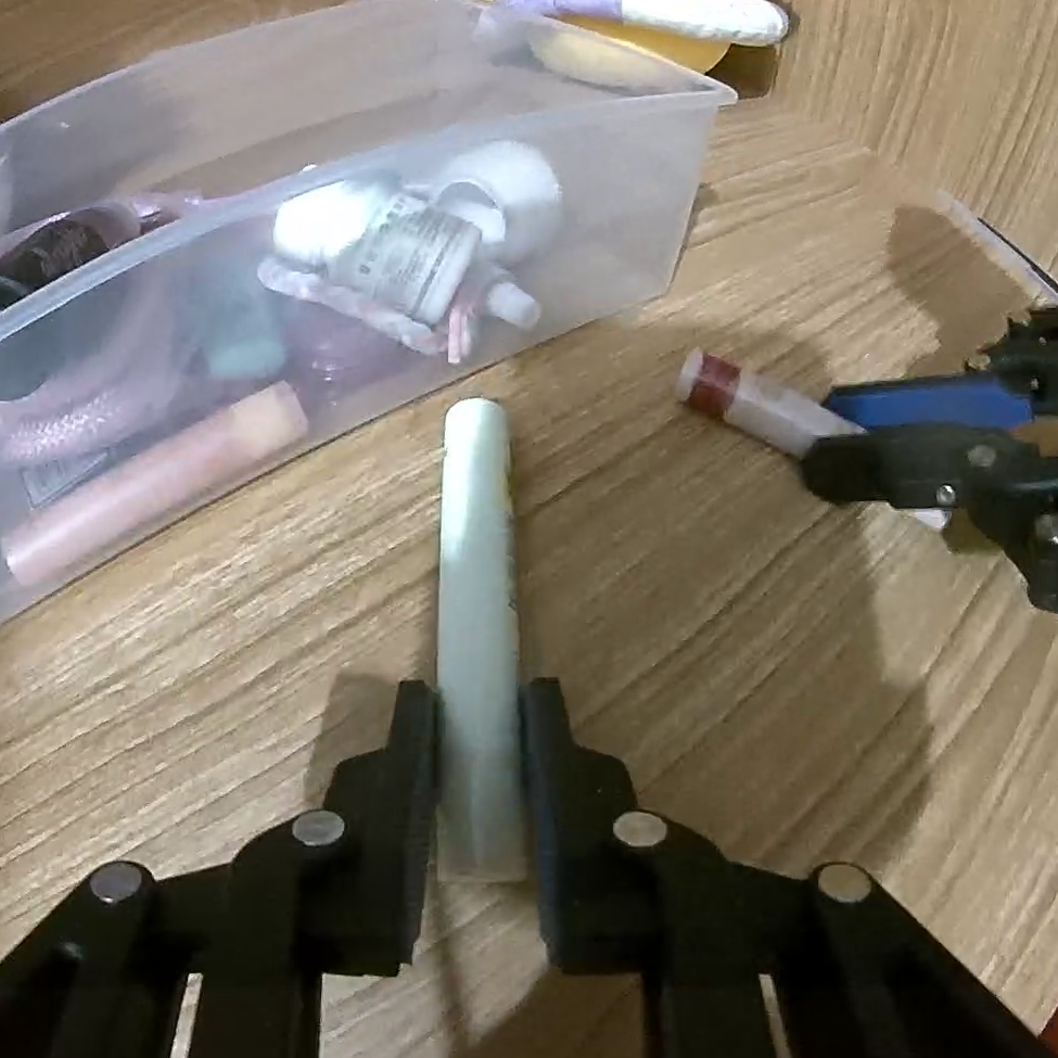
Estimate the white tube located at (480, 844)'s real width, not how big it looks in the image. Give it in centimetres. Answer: 1.5 cm
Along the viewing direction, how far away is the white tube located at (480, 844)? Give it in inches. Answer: 4.2 in
